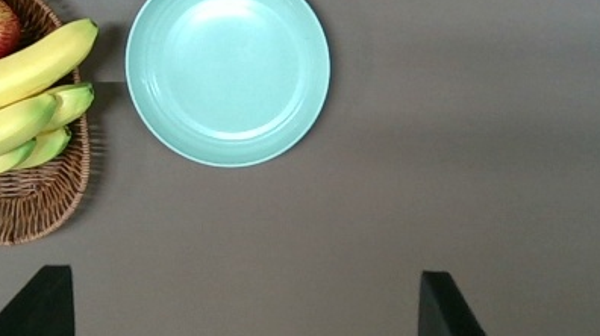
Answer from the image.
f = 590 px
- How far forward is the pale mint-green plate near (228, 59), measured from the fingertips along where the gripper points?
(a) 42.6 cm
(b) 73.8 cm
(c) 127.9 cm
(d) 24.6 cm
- (a) 42.6 cm
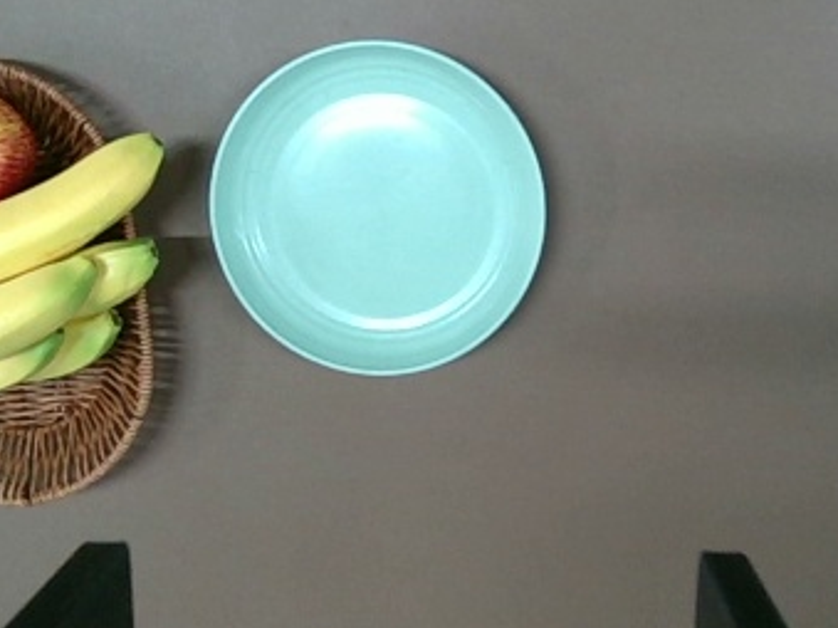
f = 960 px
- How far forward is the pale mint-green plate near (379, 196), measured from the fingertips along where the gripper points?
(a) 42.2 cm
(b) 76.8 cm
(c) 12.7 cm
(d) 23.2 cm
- (a) 42.2 cm
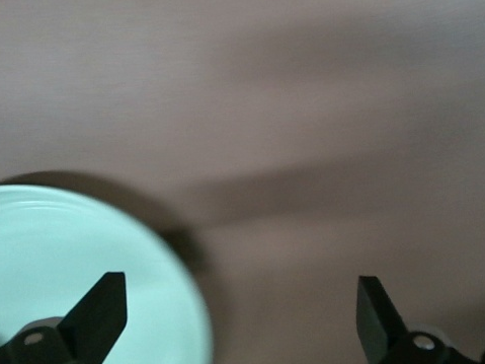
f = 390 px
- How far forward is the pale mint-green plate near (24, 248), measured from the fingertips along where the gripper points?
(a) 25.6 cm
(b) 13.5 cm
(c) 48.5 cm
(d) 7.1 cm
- (d) 7.1 cm
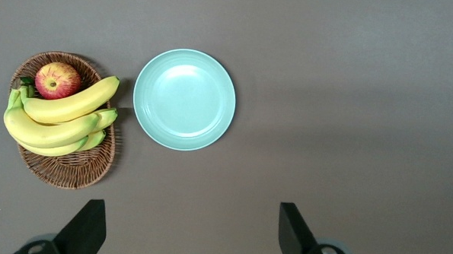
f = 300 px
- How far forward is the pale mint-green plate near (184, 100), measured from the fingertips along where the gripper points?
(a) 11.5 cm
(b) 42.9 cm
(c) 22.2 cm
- (b) 42.9 cm
